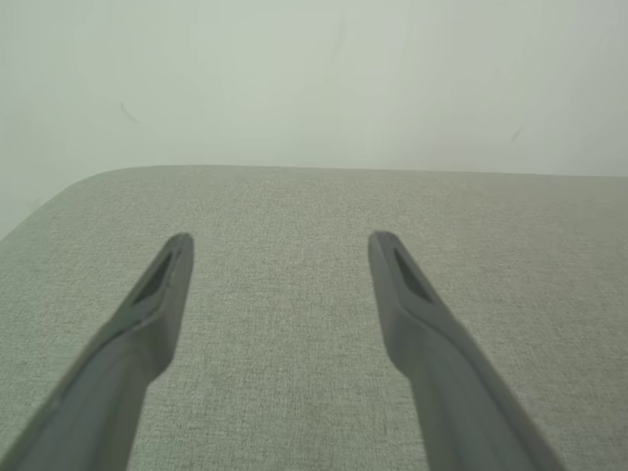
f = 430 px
1. checking depth order, the point at <4, 277> or the point at <123, 43> nearer the camera?
The point at <4, 277>.
2. hey which is further back, the point at <613, 149> or the point at <418, 327>
The point at <613, 149>.
3. What distance separates the point at <360, 189> from the camera? Roughly is fine.
About 0.44 metres.
